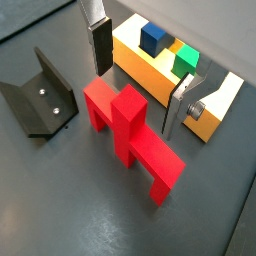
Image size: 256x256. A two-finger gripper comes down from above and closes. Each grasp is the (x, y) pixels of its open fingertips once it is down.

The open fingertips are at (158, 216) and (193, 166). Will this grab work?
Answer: No

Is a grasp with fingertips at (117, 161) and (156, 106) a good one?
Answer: Yes

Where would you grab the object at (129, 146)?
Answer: [[105, 145], [148, 100]]

